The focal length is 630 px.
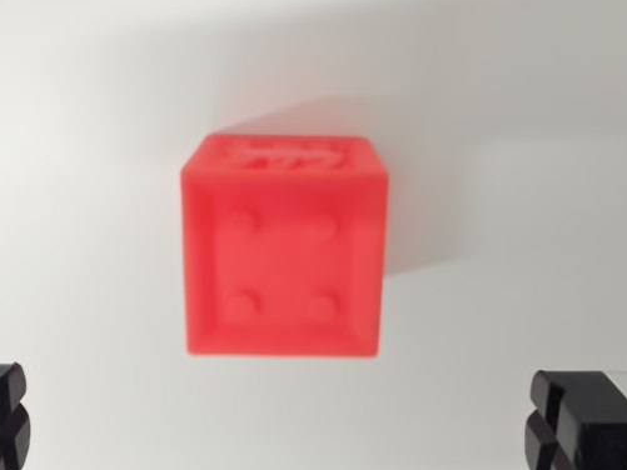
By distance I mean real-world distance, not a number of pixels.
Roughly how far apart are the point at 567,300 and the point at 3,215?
0.656 feet

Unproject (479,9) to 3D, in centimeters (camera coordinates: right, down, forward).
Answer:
(5.2, -7.1, 19.9)

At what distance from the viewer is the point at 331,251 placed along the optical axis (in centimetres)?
17.1

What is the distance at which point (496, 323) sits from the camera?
233mm

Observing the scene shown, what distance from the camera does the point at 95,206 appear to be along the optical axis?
0.215 meters

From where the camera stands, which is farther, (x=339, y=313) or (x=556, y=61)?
(x=556, y=61)

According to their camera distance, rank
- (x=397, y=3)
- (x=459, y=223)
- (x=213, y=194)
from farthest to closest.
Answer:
(x=459, y=223) > (x=397, y=3) > (x=213, y=194)

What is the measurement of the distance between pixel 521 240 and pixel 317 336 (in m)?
0.089

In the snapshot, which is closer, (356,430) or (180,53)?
(180,53)

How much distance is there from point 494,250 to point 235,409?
112 mm

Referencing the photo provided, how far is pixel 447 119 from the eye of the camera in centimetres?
20.9

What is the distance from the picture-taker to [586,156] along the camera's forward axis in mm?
215

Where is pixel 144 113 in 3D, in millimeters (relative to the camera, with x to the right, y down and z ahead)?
(-56, -40, 206)

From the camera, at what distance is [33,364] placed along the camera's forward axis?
0.766ft

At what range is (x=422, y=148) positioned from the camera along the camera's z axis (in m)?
0.212

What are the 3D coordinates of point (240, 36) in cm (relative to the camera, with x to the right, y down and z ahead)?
(-2.3, -6.3, 19.9)

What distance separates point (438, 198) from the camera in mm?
218

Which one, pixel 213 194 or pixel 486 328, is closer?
pixel 213 194

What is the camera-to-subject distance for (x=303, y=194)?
165 mm

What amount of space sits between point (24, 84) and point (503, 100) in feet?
0.510

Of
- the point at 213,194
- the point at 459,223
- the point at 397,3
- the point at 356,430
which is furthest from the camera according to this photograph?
the point at 356,430

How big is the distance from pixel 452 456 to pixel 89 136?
18.0 centimetres

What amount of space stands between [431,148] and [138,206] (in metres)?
0.101
